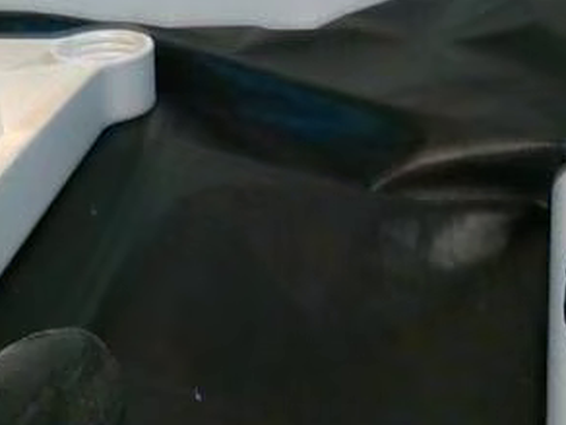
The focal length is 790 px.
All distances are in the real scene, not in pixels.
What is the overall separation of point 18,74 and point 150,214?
9.3 cm

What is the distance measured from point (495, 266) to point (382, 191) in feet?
0.195

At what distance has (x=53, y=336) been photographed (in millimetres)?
90

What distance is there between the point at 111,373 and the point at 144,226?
19.9 cm

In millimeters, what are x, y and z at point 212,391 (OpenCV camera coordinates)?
(-20, 50, 218)

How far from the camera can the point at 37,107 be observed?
304mm

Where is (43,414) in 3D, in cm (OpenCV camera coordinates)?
(-2.4, 2.0, 7.7)

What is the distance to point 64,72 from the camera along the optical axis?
0.339 m

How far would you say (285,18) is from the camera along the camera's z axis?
1.818 ft

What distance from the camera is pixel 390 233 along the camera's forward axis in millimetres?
287

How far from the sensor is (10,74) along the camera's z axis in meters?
0.334

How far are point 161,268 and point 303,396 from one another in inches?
3.05

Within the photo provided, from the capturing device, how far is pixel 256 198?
31.1cm

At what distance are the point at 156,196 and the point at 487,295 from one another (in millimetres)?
133

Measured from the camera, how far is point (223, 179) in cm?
32.6

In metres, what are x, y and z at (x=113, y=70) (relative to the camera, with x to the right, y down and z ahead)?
(-0.077, -0.064, 0.357)

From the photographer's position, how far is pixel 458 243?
282mm

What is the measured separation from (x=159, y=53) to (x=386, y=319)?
0.707 ft
